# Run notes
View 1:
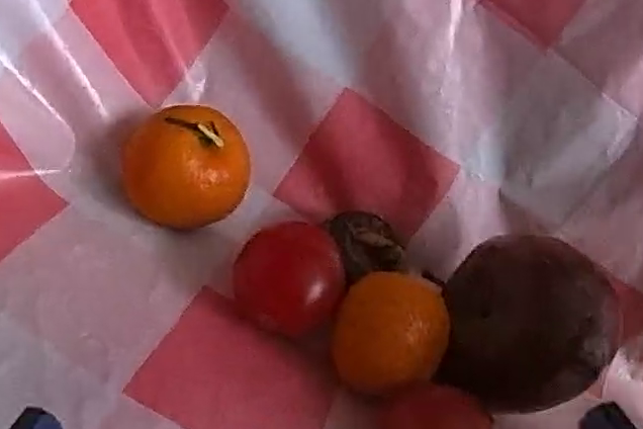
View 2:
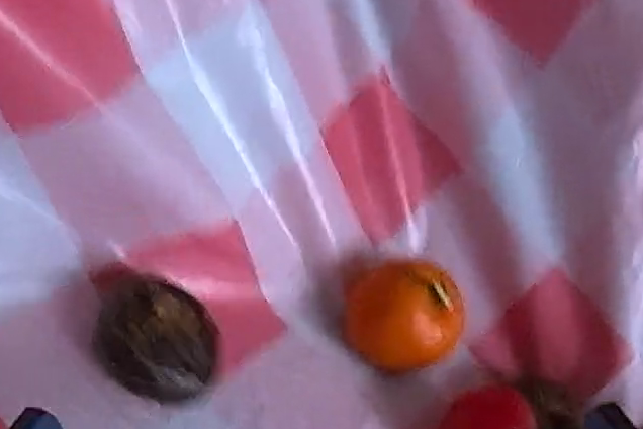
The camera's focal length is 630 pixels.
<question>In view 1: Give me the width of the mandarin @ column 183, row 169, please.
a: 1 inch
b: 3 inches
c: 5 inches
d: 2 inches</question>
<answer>d</answer>
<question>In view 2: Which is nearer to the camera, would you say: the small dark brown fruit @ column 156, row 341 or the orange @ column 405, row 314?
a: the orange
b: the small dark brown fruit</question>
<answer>b</answer>
